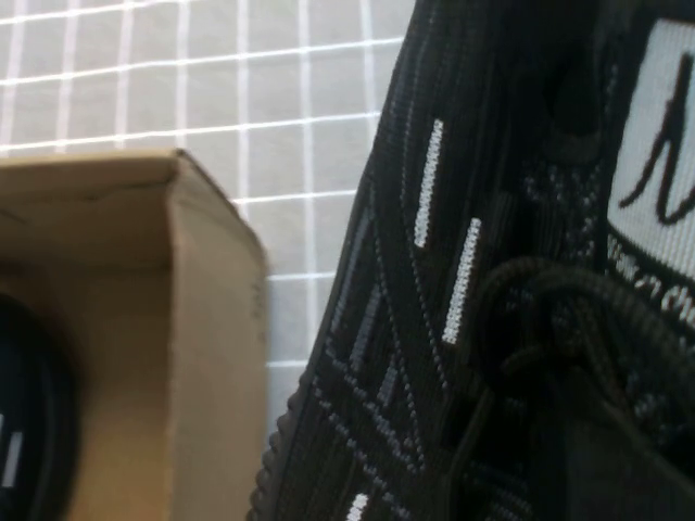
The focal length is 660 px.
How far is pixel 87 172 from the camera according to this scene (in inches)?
10.04

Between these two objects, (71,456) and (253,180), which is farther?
(253,180)

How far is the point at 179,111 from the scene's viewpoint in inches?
16.09

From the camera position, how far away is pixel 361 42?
40.2 centimetres

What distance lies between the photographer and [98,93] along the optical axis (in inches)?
16.61

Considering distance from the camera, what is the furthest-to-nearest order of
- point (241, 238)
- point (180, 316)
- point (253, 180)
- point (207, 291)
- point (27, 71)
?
point (27, 71) → point (253, 180) → point (241, 238) → point (207, 291) → point (180, 316)

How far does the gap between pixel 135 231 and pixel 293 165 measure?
11.0 centimetres

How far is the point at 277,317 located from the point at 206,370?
10.3 centimetres

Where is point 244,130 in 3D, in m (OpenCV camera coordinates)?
(-0.060, -0.087, 0.398)

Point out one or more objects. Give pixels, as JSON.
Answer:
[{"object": "shoe", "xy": [433, 272]}]

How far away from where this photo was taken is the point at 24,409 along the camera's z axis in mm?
320

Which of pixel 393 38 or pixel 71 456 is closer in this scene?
pixel 71 456

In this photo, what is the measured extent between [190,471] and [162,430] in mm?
114

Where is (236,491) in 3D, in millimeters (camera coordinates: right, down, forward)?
(-47, 95, 292)

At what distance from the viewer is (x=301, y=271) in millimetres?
367

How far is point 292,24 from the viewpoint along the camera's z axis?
41.4 cm

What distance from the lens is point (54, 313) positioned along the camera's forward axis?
0.37 metres

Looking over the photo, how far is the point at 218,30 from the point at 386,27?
107mm
